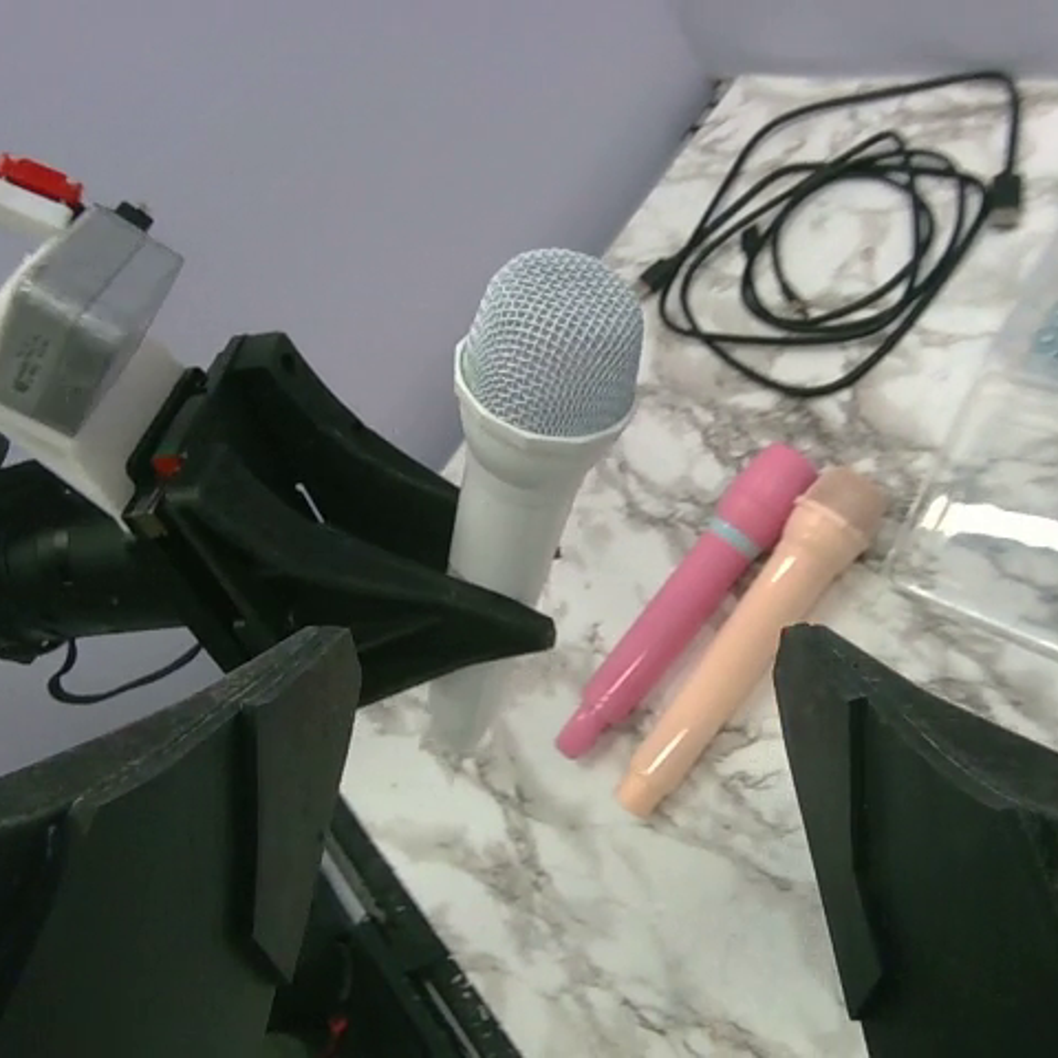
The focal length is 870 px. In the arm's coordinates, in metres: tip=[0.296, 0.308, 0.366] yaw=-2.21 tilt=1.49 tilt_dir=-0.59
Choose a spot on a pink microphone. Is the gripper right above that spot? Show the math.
Pink microphone: at (697, 591)
Going straight down, the gripper lands at: (975, 939)
Gap right in the picture ≈ -0.107 m
Gap up in the picture ≈ 0.199 m
Picture right, in the arm's axes = (cos(yaw), sin(yaw)) = (cos(-2.21), sin(-2.21)) = (-0.597, -0.803)
Picture up, in the arm's axes = (-sin(yaw), cos(yaw)) = (0.803, -0.597)
Move = gap right * picture right + gap up * picture up = -0.107 * (-0.597, -0.803) + 0.199 * (0.803, -0.597) = (0.224, -0.033) m
New position = tip + move = (0.296, 0.308) + (0.224, -0.033) = (0.520, 0.275) m
Distance to move = sqrt(0.224^2 + (-0.033)^2) = 0.226 m
Lined up (within 0.02 m)? 0.226 >= 0.02, so no
